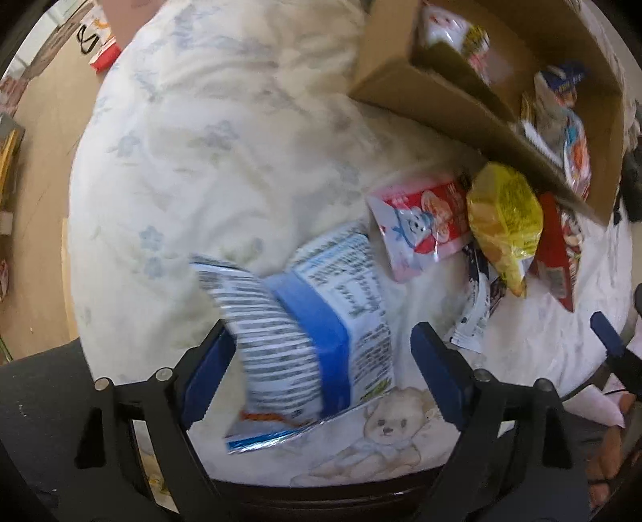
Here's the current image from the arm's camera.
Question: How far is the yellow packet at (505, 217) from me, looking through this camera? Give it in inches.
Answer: around 5.3 in

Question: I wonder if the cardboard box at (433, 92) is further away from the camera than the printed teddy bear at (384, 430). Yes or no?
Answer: no

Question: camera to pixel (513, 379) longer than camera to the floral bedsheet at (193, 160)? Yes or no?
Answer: yes

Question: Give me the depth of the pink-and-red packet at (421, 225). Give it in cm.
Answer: around 15.7 cm

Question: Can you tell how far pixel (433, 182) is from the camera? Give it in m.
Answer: around 0.160 m

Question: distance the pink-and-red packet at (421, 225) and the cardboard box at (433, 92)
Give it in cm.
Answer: around 9.0 cm

